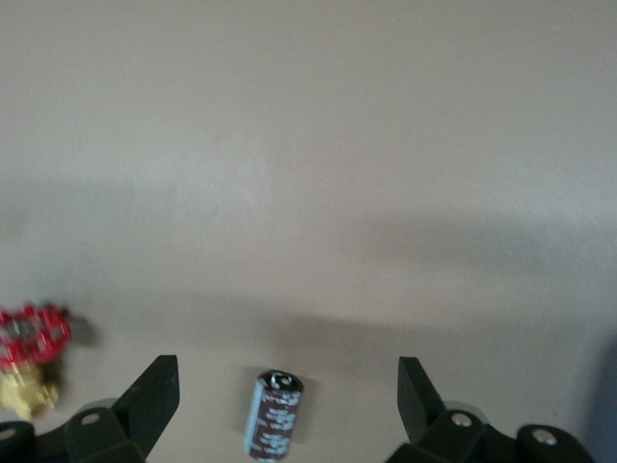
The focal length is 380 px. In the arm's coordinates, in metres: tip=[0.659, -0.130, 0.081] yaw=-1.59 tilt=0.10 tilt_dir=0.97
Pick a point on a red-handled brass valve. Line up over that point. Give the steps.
Red-handled brass valve: at (29, 352)
Spot straight below the gripper: (307, 324)
Offset right in the image ≈ -0.170 m
Offset up in the image ≈ -0.009 m
Image right, in the arm's axes = (cos(yaw), sin(yaw)) = (cos(-1.59), sin(-1.59)) = (-0.019, -1.000)
Image up, in the arm's axes = (-sin(yaw), cos(yaw)) = (1.000, -0.019)
Move = offset right * image right + offset up * image up = -0.170 * (-0.019, -1.000) + (-0.009) * (1.000, -0.019) = (-0.006, 0.170) m
Target = tip + move = (0.659, -0.130) + (-0.006, 0.170) = (0.653, 0.040) m
Distance to move = sqrt((-0.006)^2 + 0.170^2) = 0.170 m
Lined up before the move (within 0.02 m)? 0.170 >= 0.02, so no
